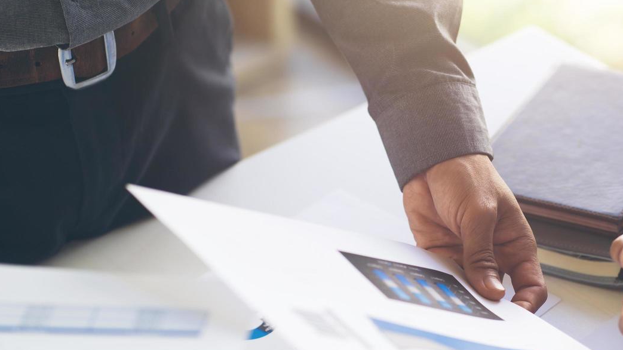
Between the brown leather notebook seen at x=598, y=144 and the white paper document seen at x=393, y=314, the lens is nearest to the white paper document.
The span of the silver belt buckle from edge to edge is 4 cm.
The silver belt buckle appears at a camera distance of 84 cm.
